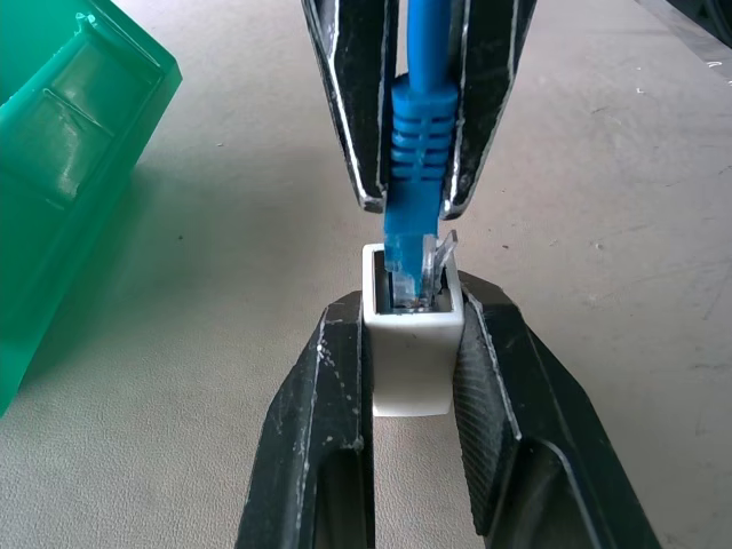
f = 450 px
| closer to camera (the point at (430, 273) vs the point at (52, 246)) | The point at (430, 273) |
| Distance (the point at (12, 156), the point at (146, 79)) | 56mm |
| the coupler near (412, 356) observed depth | 86mm |
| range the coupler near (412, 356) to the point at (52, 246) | 83mm |
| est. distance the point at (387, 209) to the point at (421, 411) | 49mm |
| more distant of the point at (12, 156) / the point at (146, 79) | The point at (146, 79) |
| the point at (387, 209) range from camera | 71mm |
